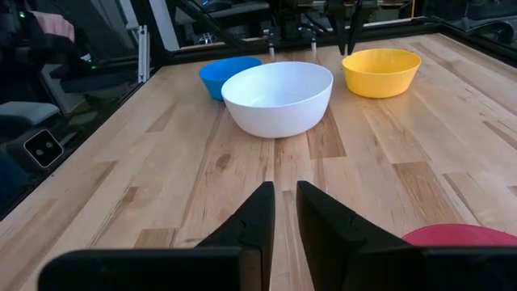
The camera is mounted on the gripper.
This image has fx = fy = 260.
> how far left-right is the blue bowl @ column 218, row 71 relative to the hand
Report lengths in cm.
Left 9.3 centimeters
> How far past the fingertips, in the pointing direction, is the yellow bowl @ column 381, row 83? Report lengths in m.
Roughly 0.298 meters
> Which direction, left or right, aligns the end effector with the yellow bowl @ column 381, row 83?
Right
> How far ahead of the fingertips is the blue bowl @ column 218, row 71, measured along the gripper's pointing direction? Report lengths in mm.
Roughly 424 millimeters
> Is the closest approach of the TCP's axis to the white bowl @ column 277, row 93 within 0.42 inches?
Nope
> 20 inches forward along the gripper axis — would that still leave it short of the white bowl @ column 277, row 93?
Nope
